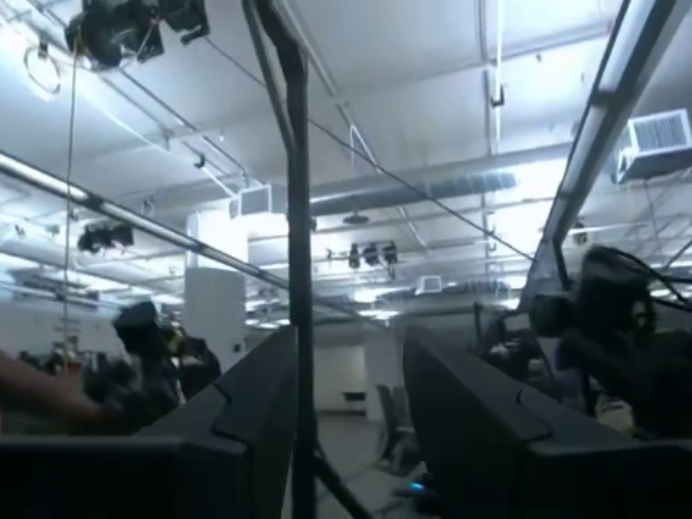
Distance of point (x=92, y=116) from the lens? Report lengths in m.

Around 2.674 metres.

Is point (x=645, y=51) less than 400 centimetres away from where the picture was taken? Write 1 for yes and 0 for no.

1

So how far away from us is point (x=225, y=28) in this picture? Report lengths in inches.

88.0 inches or so.

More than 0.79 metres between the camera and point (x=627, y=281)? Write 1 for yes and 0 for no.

0

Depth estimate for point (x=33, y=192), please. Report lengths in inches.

That's 132.1 inches.

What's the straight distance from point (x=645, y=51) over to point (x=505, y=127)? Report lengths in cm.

Around 129.4 centimetres.

